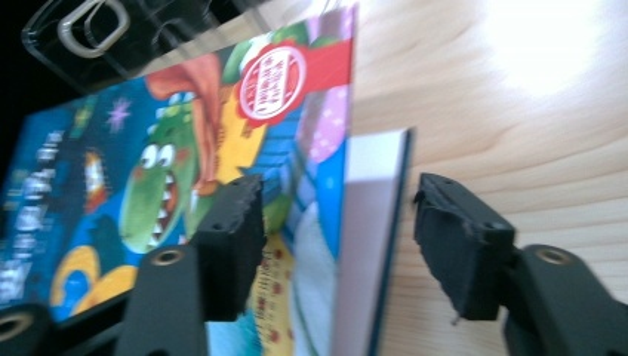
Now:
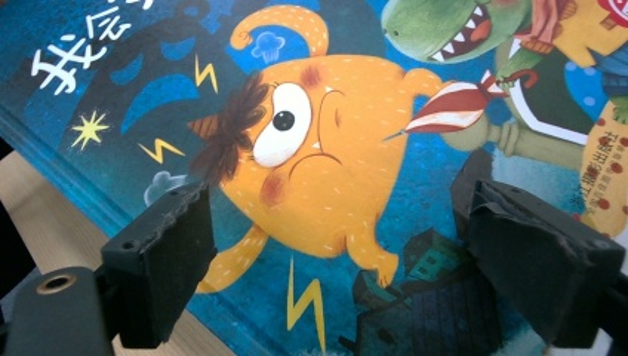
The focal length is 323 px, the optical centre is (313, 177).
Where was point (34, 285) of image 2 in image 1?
on the gripper
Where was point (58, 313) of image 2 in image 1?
on the gripper
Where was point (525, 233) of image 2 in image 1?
on the gripper
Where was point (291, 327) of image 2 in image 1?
out of view
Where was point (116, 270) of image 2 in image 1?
on the gripper
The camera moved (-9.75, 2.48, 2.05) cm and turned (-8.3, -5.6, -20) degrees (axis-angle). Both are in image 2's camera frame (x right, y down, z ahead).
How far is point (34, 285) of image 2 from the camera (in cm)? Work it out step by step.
Same point in image 1: it moves with the camera, so can't triangulate
Depth ~ 5.5 cm
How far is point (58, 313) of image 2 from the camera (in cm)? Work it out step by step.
Same point in image 1: it moves with the camera, so can't triangulate
Depth ~ 4.9 cm
